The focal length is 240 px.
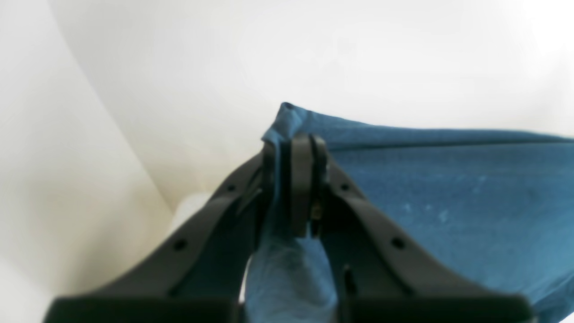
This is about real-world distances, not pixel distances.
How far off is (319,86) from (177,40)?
0.289m

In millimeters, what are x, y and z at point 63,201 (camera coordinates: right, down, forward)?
(-446, 73, 469)

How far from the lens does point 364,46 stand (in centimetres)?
46.3

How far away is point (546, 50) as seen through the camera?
17.76 inches

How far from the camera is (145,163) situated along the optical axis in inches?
26.07

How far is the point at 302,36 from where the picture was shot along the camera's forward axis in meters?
0.452

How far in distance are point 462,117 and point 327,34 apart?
360 millimetres

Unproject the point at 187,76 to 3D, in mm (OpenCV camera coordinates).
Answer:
(-217, -181, 504)

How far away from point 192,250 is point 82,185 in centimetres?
60.6

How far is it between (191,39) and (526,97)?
69.3cm

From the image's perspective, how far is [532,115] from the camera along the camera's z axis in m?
0.529

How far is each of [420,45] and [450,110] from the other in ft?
0.557

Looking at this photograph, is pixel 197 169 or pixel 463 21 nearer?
pixel 463 21

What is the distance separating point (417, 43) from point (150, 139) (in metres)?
0.637

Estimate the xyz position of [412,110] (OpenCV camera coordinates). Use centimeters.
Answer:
(26.9, -12.0, 54.1)

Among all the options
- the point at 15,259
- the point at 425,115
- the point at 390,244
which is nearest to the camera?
the point at 390,244

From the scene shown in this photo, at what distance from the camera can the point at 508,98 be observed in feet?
1.677

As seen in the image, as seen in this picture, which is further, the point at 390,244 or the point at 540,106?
the point at 540,106

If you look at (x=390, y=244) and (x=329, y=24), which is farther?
(x=329, y=24)

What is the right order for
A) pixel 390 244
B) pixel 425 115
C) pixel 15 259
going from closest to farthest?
pixel 390 244 → pixel 15 259 → pixel 425 115

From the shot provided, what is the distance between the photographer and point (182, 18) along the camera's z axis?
1.417 feet

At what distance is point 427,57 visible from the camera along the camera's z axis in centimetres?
47.2

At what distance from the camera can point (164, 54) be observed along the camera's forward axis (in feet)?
1.562
